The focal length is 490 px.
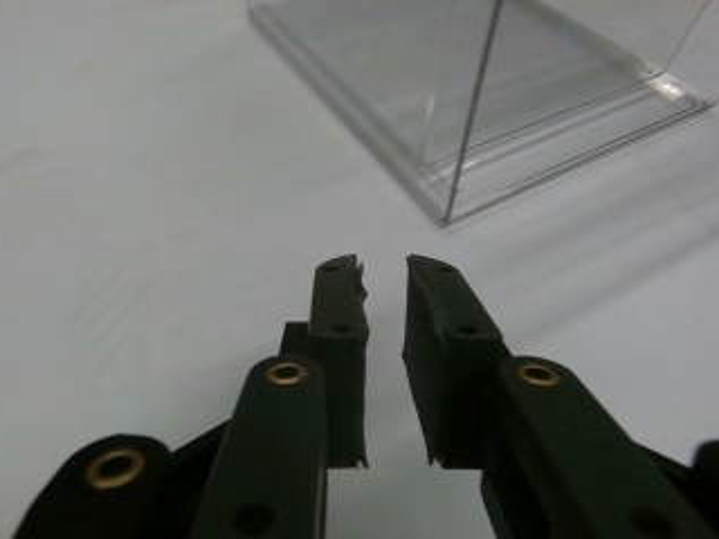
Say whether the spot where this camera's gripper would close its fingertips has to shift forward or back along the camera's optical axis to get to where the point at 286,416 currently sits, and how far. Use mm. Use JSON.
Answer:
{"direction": "back", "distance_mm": 52}

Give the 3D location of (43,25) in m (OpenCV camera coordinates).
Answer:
(-0.184, -0.142, 0.273)

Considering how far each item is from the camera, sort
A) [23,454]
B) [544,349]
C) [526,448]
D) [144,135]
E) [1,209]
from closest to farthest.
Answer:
[526,448], [23,454], [544,349], [1,209], [144,135]

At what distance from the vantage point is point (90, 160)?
0.203 meters

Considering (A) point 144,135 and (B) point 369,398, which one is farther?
(A) point 144,135

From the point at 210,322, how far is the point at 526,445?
0.389 feet

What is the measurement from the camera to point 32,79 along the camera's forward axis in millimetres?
239

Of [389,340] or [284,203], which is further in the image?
[284,203]

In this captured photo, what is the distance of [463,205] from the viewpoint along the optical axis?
0.635 feet

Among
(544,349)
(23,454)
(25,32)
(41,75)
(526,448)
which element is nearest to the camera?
(526,448)

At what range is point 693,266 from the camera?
7.04 inches

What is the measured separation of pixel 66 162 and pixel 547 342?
203 mm

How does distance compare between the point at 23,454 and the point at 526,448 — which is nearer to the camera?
the point at 526,448

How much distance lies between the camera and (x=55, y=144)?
0.684ft

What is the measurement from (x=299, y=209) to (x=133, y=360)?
0.266ft

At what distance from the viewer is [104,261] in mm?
171

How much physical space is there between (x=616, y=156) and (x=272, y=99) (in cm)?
15.7

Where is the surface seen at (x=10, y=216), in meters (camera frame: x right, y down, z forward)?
(-0.136, -0.021, 0.182)

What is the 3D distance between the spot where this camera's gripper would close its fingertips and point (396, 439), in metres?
0.047

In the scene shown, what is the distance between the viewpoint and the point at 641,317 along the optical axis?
6.48 inches

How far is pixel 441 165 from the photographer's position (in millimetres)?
208

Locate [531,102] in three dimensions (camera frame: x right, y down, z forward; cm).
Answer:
(8.2, -8.0, 23.7)

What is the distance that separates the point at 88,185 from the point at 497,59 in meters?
0.209

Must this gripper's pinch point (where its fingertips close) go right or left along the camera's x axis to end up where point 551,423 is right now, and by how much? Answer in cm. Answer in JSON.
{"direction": "right", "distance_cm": 2.0}

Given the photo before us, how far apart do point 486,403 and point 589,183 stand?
0.157m

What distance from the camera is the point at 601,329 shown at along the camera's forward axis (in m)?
0.162

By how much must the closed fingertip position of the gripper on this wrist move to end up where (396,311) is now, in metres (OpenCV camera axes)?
(0.008, 0.006, 0.049)
